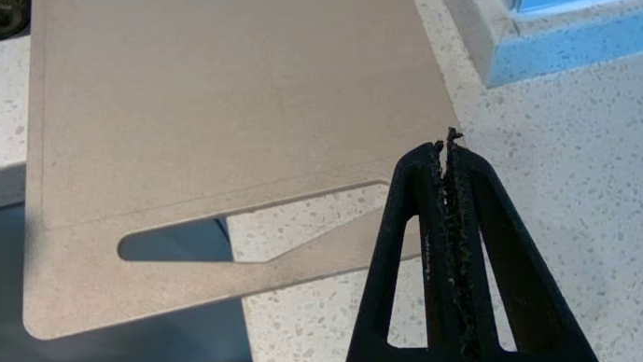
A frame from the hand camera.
| depth offset point [50, 24] relative to point [159, 209] (meters) | 0.07 |
| dist point [550, 210] to point [215, 76] (meters) | 0.22 |
| distance between point [56, 146] and point [50, 24] (meters) | 0.10 |
| camera range to point [215, 76] (meters) | 0.38 |
